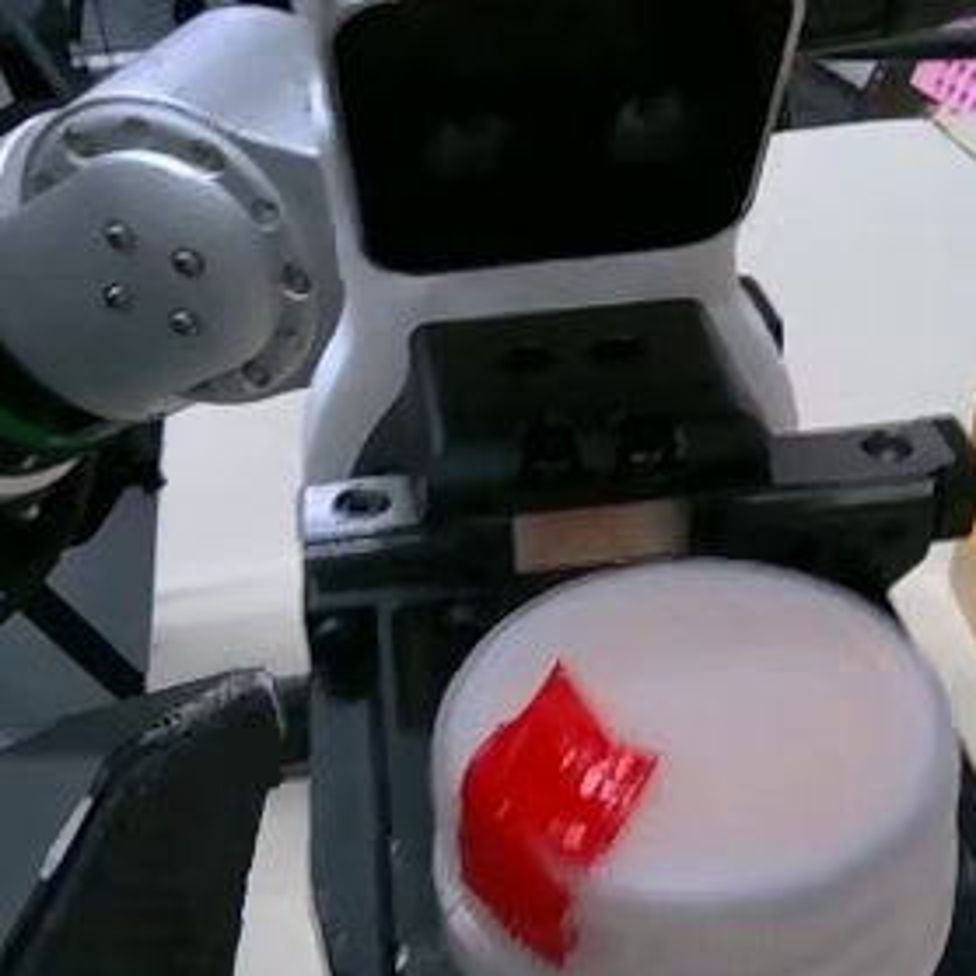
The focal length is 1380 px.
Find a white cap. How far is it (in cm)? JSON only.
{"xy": [767, 911], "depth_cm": 8.6}
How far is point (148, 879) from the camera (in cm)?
7.5
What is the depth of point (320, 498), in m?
0.148
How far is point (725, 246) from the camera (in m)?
0.144
